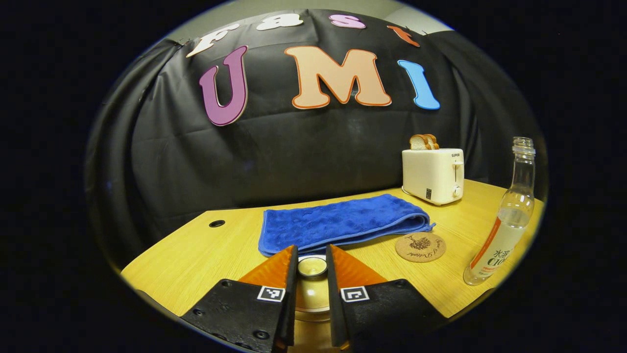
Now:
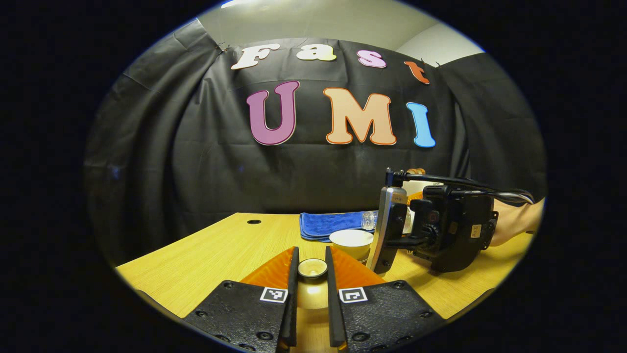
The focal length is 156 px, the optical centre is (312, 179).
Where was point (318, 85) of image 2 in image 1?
[279, 48]
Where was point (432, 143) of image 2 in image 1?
[436, 105]
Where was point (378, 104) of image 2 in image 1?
[360, 60]
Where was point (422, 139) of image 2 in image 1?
[424, 100]
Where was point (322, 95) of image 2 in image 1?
[283, 56]
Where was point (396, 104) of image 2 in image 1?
[384, 60]
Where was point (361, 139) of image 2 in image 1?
[343, 100]
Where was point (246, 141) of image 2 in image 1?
[202, 126]
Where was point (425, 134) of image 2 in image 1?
[427, 94]
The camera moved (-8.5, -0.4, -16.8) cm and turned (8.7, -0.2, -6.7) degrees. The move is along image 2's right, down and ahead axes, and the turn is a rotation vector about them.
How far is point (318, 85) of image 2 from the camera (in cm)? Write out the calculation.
In image 1: (279, 48)
Lens distortion: too large to triangulate
Estimated depth ≈ 62.3 cm
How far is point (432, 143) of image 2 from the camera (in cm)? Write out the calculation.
In image 1: (436, 105)
Lens distortion: too large to triangulate
Estimated depth ≈ 64.2 cm
